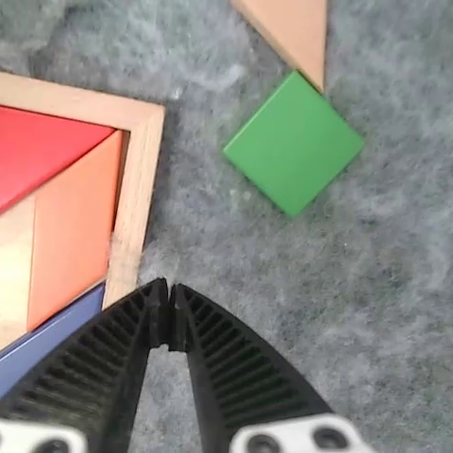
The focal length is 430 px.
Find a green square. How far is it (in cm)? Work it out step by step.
Pixel: (294, 142)
Endpoints: (255, 185), (331, 106)
Span in pixels = sqrt((331 - 255)^2 + (185 - 106)^2) = 110 px
Physical span: about 3.6 cm
Distance from the camera = focal length * physical span / span in pixels = 430 * 3.6 / 110 = 14.1 cm
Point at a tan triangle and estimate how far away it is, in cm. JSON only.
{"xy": [288, 28], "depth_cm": 13.8}
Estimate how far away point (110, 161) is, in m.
0.141
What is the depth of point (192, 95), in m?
0.148
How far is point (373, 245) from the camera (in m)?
0.161
